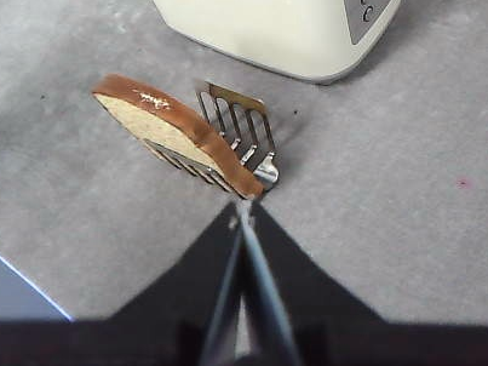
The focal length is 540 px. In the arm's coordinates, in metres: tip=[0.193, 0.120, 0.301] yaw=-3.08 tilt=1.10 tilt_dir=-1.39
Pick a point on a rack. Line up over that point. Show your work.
Rack: pixel (239, 130)
Where the gripper would land: below the image
Offset right in the image ≈ -0.067 m
Offset up in the image ≈ 0.258 m
Image right, in the arm's axes = (cos(yaw), sin(yaw)) = (cos(-3.08), sin(-3.08)) = (-0.998, -0.062)
Image up, in the arm's axes = (-sin(yaw), cos(yaw)) = (0.062, -0.998)
Move = offset right * image right + offset up * image up = -0.067 * (-0.998, -0.062) + 0.258 * (0.062, -0.998) = (0.083, -0.253) m
Goal = tip + move = (0.193, 0.120) + (0.083, -0.253) = (0.276, -0.133) m
Distance to move = sqrt(0.083^2 + (-0.253)^2) = 0.266 m
Lined up to begin with (within 0.02 m)? 0.266 >= 0.02, so no
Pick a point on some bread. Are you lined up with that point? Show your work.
Bread: pixel (167, 123)
Where the gripper would land: below the image
Offset right in the image ≈ -0.088 m
Offset up in the image ≈ 0.173 m
Image right, in the arm's axes = (cos(yaw), sin(yaw)) = (cos(-3.08), sin(-3.08)) = (-0.998, -0.062)
Image up, in the arm's axes = (-sin(yaw), cos(yaw)) = (0.062, -0.998)
Move = offset right * image right + offset up * image up = -0.088 * (-0.998, -0.062) + 0.173 * (0.062, -0.998) = (0.099, -0.167) m
Goal = tip + move = (0.193, 0.120) + (0.099, -0.167) = (0.292, -0.047) m
Distance to move = sqrt(0.099^2 + (-0.167)^2) = 0.194 m
Lined up (within 0.02 m)? 0.194 >= 0.02, so no
